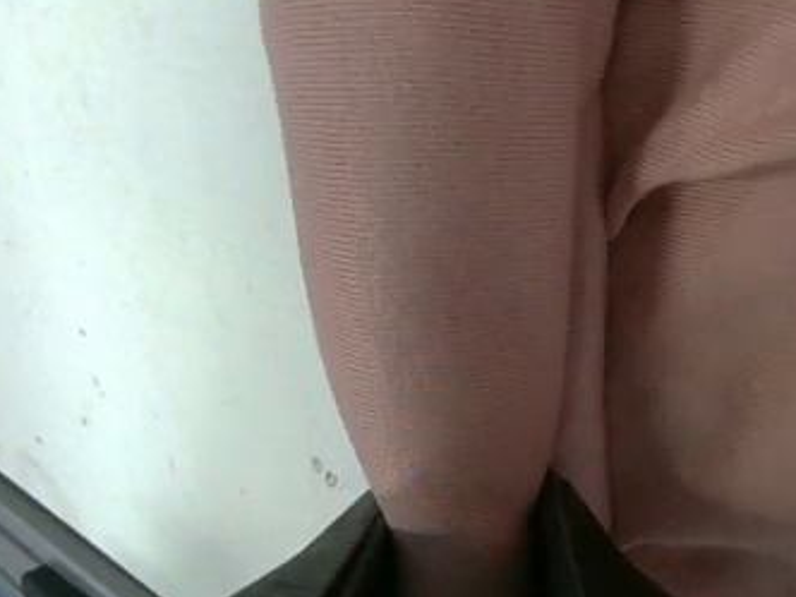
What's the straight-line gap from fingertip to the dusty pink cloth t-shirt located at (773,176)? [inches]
About 2.6 in.
